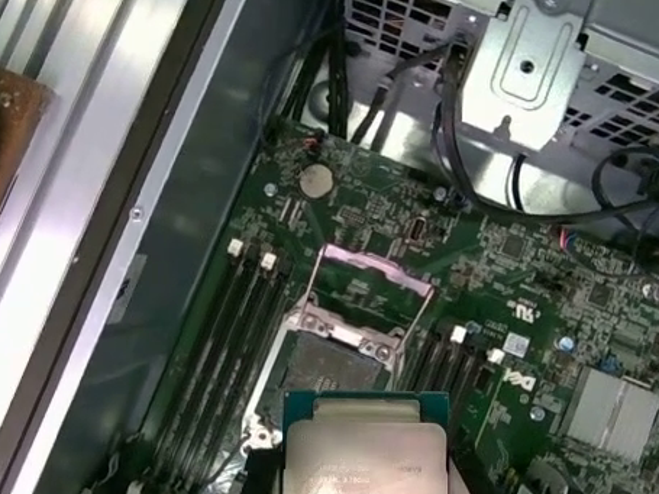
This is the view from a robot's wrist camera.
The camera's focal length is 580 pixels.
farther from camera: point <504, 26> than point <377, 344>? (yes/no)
no
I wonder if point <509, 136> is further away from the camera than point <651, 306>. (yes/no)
no
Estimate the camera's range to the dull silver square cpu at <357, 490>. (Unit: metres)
0.149
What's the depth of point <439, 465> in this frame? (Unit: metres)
0.150
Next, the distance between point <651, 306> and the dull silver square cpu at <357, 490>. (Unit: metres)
0.264
